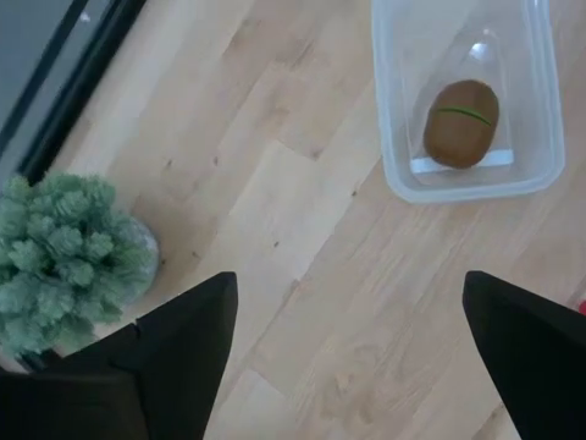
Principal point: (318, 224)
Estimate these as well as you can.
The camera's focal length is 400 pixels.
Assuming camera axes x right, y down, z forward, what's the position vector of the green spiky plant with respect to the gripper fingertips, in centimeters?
[-19.9, 0.6, 17.0]
